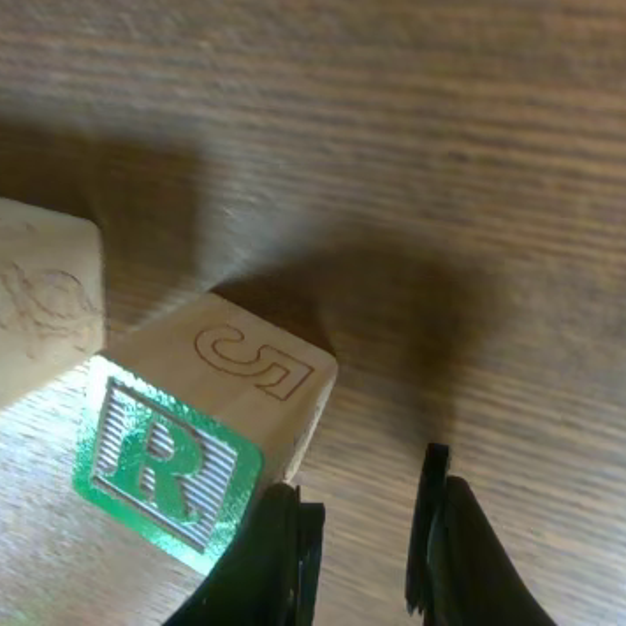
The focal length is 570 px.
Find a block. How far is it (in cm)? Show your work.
Pixel: (208, 389)
Endpoints: (134, 529), (247, 313)
Size in the image = √((247 − 134)² + (529 − 313)²) = 244 px
Real size ≈ 4.1 cm
Depth = focal length × real size / size in the image = 570 × 4.1 / 244 = 9.6 cm
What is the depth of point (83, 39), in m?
0.100
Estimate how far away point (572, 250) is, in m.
0.083
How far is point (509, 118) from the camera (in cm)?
8.0
